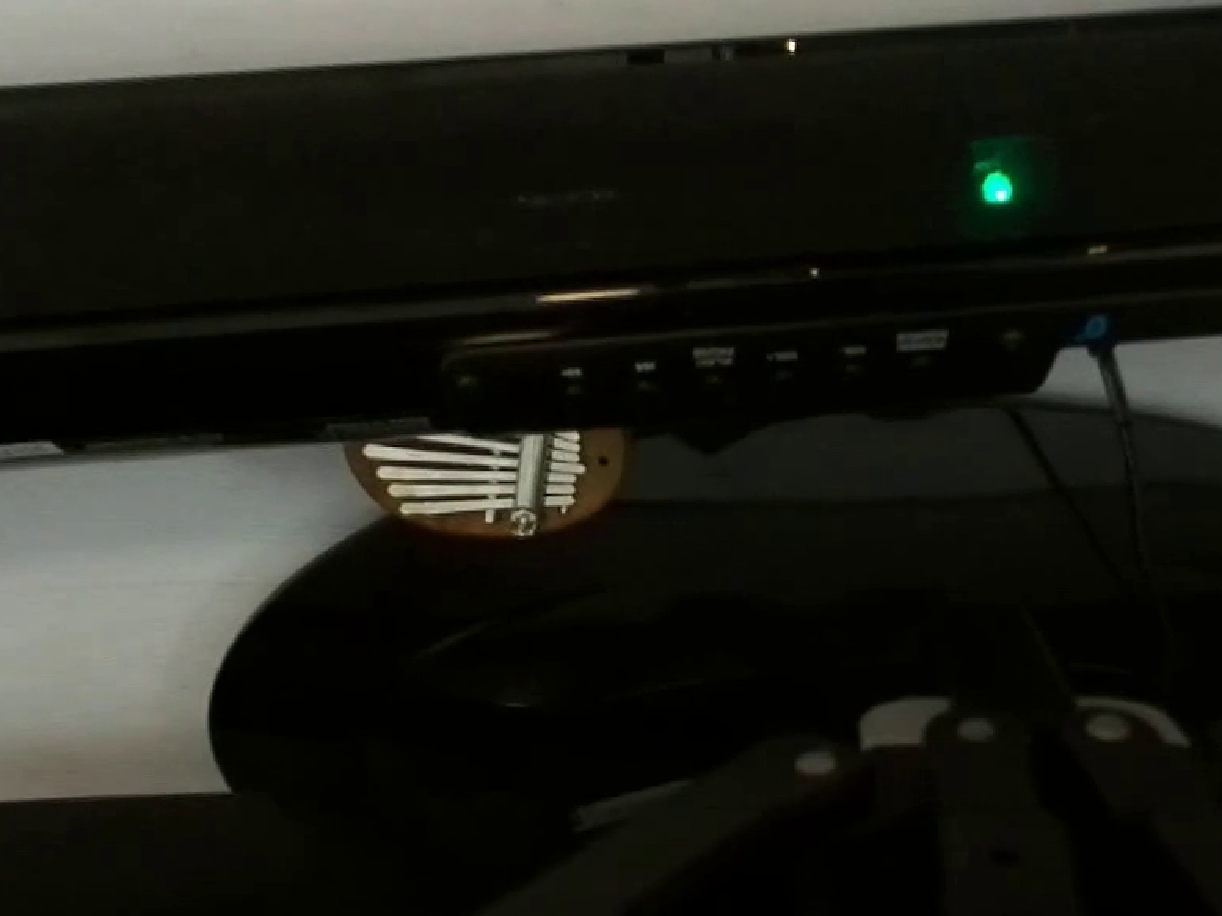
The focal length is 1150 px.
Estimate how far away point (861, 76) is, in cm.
22.5
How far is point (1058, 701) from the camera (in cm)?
14.0
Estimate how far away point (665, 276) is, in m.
0.209
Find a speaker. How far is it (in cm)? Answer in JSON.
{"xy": [316, 217], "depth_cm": 21.1}
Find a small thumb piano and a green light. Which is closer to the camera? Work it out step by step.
Small thumb piano: at (487, 482), depth ≈ 27.6 cm
Green light: at (995, 185), depth ≈ 21.5 cm
Compare the depths: 21.5 < 27.6
Answer: green light
